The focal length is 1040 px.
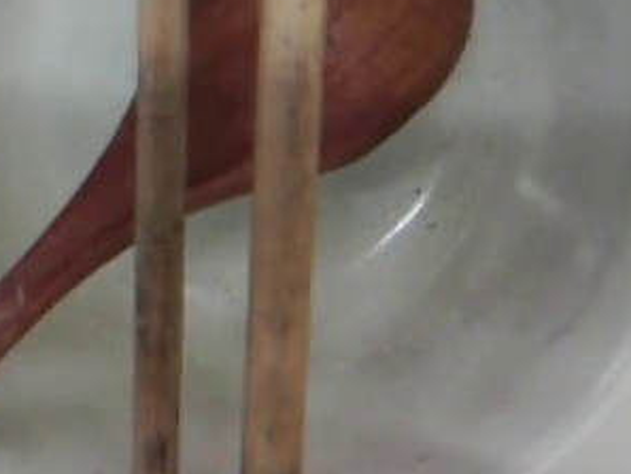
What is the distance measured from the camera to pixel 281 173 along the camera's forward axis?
0.108 meters

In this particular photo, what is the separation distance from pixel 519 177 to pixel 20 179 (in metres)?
0.082

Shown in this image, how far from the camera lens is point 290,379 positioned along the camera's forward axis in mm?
110

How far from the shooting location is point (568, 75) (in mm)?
155

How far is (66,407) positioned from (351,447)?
44 millimetres

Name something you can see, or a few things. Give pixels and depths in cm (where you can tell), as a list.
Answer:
- spoon (328, 22)
- bowl (604, 319): 14.0 cm
- twin chopstick (162, 149): 12.5 cm

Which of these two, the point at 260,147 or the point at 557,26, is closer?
the point at 260,147

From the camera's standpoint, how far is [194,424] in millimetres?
170

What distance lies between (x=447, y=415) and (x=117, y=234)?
0.174ft

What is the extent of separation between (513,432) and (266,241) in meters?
0.052

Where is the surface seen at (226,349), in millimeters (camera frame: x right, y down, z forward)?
(-15, 19, 179)

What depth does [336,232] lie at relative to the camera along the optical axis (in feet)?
0.591

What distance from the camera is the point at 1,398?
0.497ft

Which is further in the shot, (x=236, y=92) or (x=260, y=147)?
(x=236, y=92)

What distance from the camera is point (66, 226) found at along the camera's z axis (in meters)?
0.140

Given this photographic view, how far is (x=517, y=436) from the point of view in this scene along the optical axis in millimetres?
140

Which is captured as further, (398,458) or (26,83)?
(26,83)

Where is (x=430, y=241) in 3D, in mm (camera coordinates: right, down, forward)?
(19, 1, 178)
